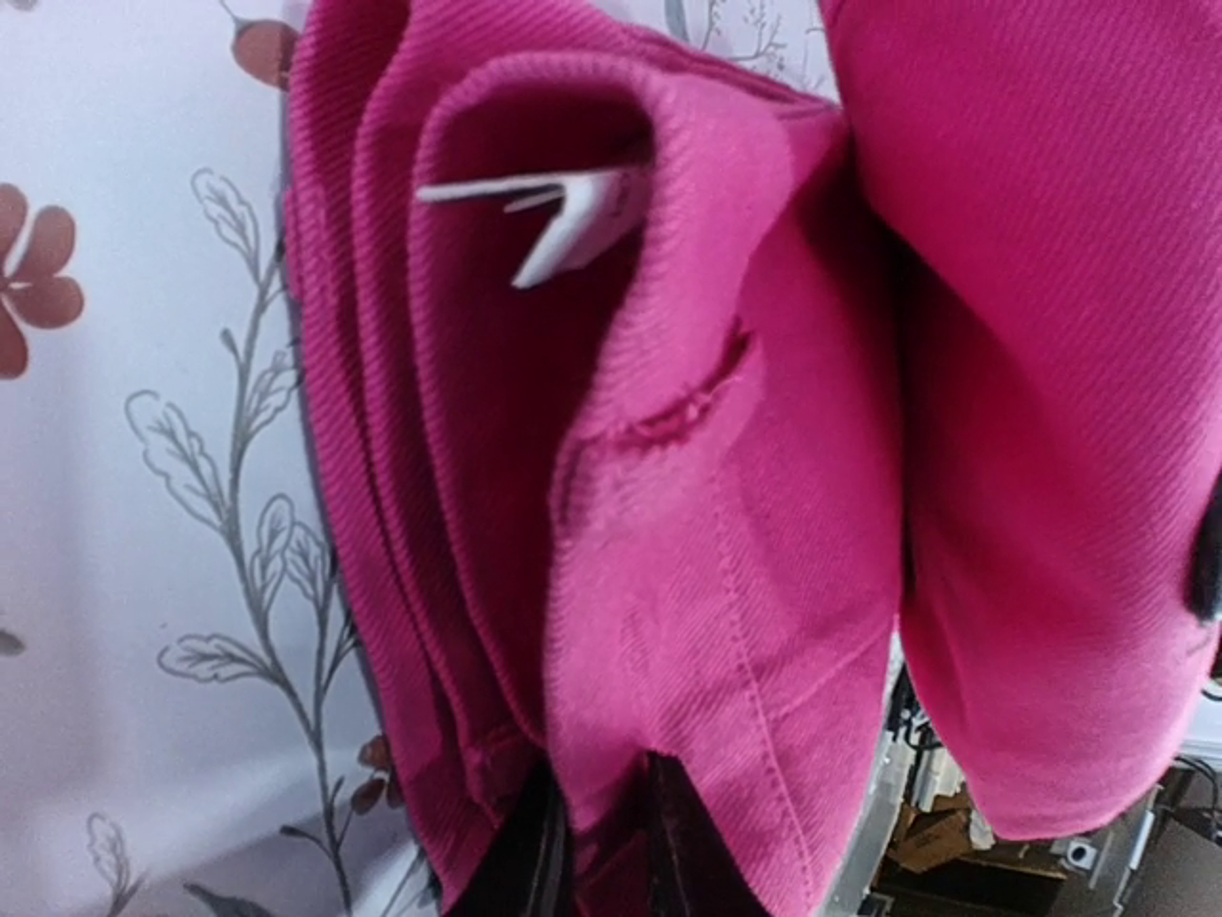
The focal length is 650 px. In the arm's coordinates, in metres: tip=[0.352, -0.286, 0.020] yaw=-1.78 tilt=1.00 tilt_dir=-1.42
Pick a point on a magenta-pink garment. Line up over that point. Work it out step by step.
Magenta-pink garment: at (1041, 134)
Spot straight below the gripper: (515, 740)
Offset right in the picture: about 0.008 m
Offset up in the picture: about 0.092 m
Picture right, in the arm's axes = (cos(yaw), sin(yaw)) = (cos(-1.78), sin(-1.78)) = (-0.208, -0.978)
Picture up, in the arm's axes = (-sin(yaw), cos(yaw)) = (0.978, -0.208)
Move = offset right * picture right + offset up * picture up = 0.008 * (-0.208, -0.978) + 0.092 * (0.978, -0.208) = (0.088, -0.027) m
Goal = tip + move = (0.352, -0.286) + (0.088, -0.027) = (0.440, -0.313) m
Distance to move = sqrt(0.088^2 + (-0.027)^2) = 0.092 m
Lined up to begin with (within 0.02 m)? 0.092 >= 0.02, so no
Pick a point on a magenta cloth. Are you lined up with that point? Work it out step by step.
Magenta cloth: at (613, 491)
Spot straight below the gripper: (515, 740)
Offset right in the picture: about -0.016 m, ignoring height (the point only appears right of the landing spot because of the viewpoint)
Offset up in the picture: about 0.051 m
Picture right, in the arm's axes = (cos(yaw), sin(yaw)) = (cos(-1.78), sin(-1.78)) = (-0.208, -0.978)
Picture up, in the arm's axes = (-sin(yaw), cos(yaw)) = (0.978, -0.208)
Move = offset right * picture right + offset up * picture up = -0.016 * (-0.208, -0.978) + 0.051 * (0.978, -0.208) = (0.053, 0.005) m
Goal = tip + move = (0.352, -0.286) + (0.053, 0.005) = (0.405, -0.281) m
Distance to move = sqrt(0.053^2 + 0.005^2) = 0.053 m
Lined up (within 0.02 m)? 0.053 >= 0.02, so no
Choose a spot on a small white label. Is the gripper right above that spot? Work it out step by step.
Small white label: at (604, 201)
Spot straight below the gripper: (515, 740)
Offset right in the picture: about -0.012 m, ignoring height (the point only appears right of the landing spot because of the viewpoint)
Offset up in the picture: about 0.081 m
Picture right, in the arm's axes = (cos(yaw), sin(yaw)) = (cos(-1.78), sin(-1.78)) = (-0.208, -0.978)
Picture up, in the arm's axes = (-sin(yaw), cos(yaw)) = (0.978, -0.208)
Move = offset right * picture right + offset up * picture up = -0.012 * (-0.208, -0.978) + 0.081 * (0.978, -0.208) = (0.082, -0.005) m
Goal = tip + move = (0.352, -0.286) + (0.082, -0.005) = (0.434, -0.291) m
Distance to move = sqrt(0.082^2 + (-0.005)^2) = 0.082 m
Lined up (within 0.02 m)? 0.082 >= 0.02, so no
